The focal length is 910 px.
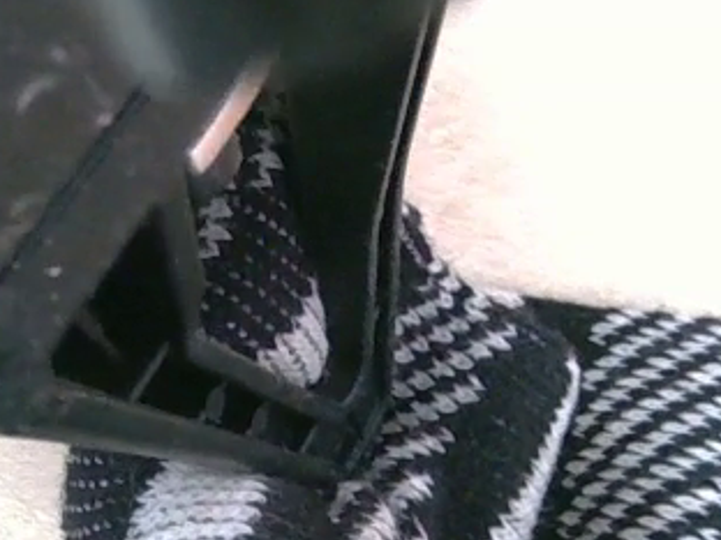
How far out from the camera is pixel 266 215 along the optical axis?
0.09 meters

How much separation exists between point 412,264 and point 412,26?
4.3cm

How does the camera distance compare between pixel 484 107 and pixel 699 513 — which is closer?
pixel 699 513

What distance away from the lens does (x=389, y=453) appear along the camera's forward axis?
10.3 cm

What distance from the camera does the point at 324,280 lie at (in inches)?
3.76

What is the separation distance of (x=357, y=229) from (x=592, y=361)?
0.05 meters

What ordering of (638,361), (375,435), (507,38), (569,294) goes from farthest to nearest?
(507,38), (569,294), (638,361), (375,435)

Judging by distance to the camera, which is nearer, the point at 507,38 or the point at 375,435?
the point at 375,435

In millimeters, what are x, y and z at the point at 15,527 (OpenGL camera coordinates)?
(-46, -34, -115)

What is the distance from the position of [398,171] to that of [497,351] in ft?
0.11

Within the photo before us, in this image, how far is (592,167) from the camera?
0.526 feet

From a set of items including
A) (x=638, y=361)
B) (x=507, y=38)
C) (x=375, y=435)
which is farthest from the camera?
(x=507, y=38)

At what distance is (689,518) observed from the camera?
0.11 metres

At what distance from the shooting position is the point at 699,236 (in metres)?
0.16

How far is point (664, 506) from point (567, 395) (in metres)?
0.02

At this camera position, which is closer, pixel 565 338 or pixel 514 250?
pixel 565 338

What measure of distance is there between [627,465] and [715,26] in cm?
9.9

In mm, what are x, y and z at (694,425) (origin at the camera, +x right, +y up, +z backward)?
(40, -19, -117)

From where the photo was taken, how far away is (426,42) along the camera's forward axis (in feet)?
0.27

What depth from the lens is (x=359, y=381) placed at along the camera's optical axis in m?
0.10

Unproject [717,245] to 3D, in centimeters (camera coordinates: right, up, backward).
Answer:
(5.7, 0.3, -15.8)

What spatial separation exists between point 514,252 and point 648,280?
0.02m

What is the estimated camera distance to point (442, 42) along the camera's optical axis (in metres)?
0.17
